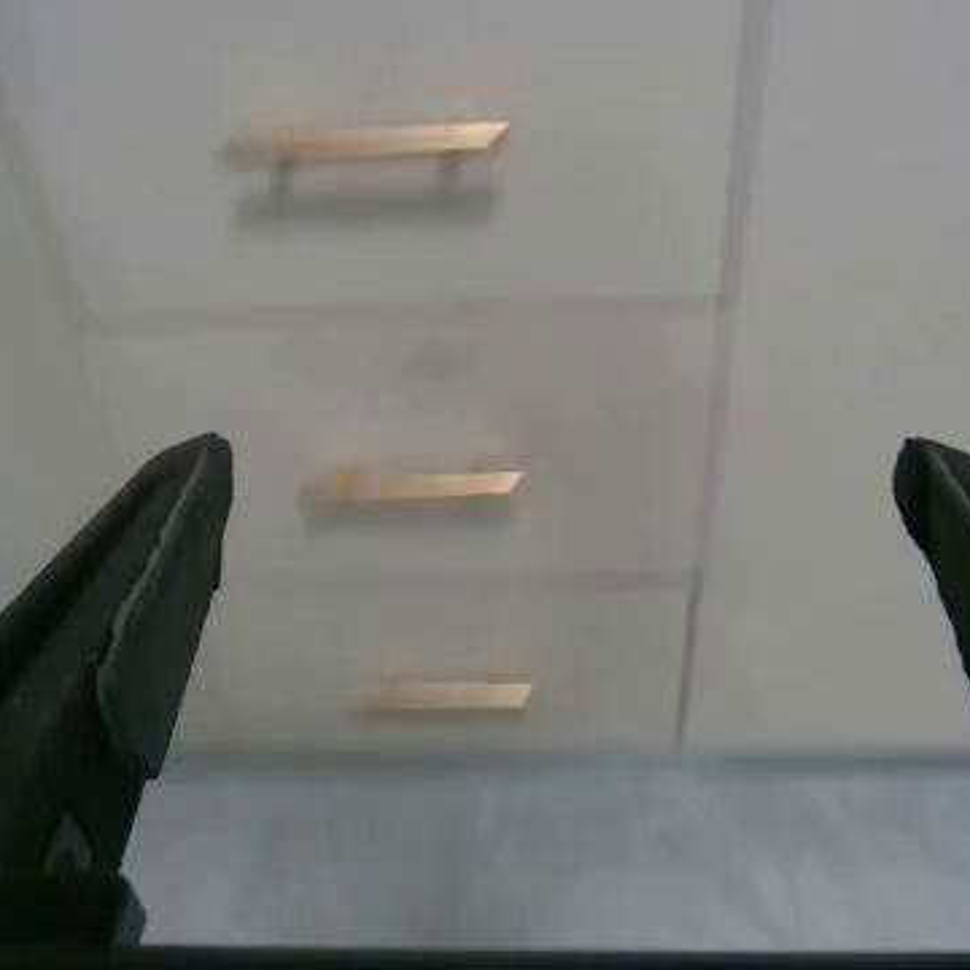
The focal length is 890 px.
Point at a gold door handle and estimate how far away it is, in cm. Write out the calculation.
Position in the image: (268, 146)
Edges: (224, 149), (499, 141)
Size in the image = sqrt((499 - 224)^2 + (149 - 141)^2) = 275 px
True size ≈ 15.0 cm
Distance from the camera = focal length * true size / size in the image = 890 * 15.0 / 275 = 48.5 cm
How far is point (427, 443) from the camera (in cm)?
60.5
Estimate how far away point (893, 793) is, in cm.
79.7
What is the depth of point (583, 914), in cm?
73.9
